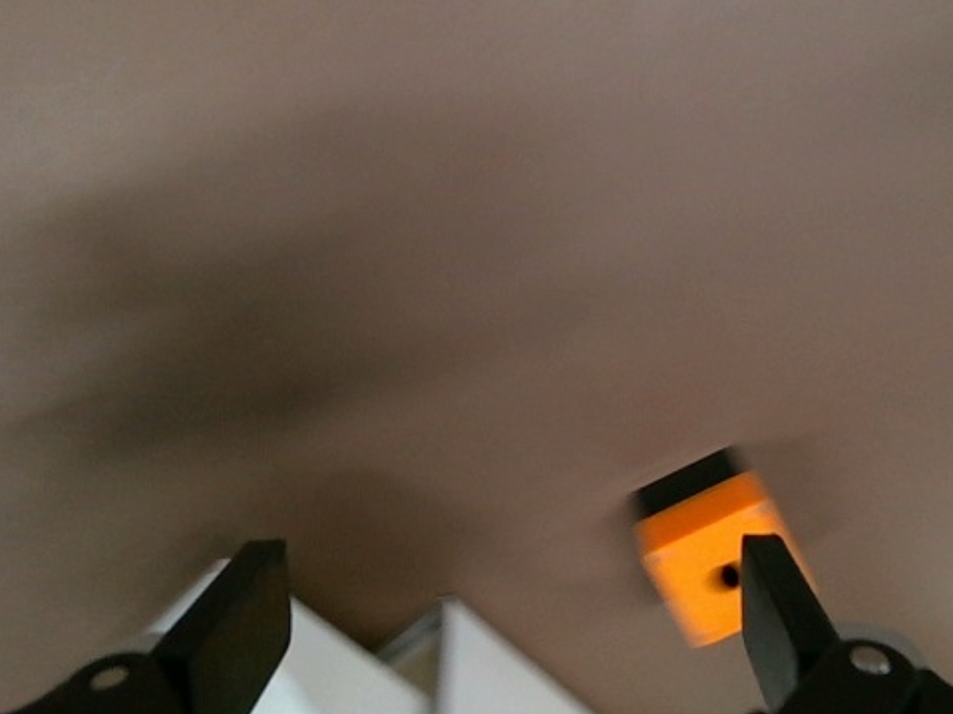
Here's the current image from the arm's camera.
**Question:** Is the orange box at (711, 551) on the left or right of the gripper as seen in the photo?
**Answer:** From the hand's current position, the orange box at (711, 551) is to the right.

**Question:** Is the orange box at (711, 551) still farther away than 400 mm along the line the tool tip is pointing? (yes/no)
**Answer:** No

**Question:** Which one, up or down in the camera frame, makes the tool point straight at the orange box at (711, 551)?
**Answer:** For the fingers to point right at the orange box at (711, 551), the wrist-cam view says move down.

